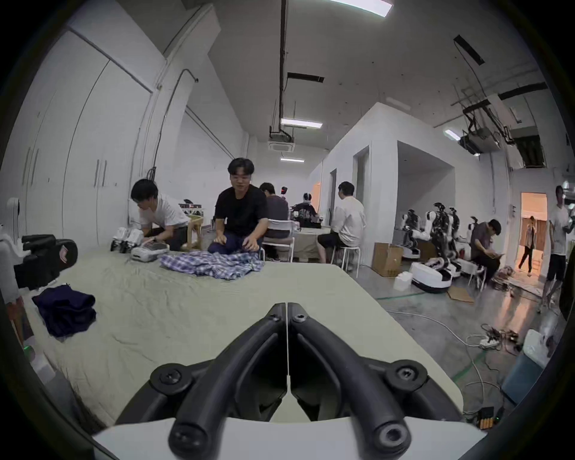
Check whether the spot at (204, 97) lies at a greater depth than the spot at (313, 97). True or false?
False.
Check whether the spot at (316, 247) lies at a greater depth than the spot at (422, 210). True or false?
False.
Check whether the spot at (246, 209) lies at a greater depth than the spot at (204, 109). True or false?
False.
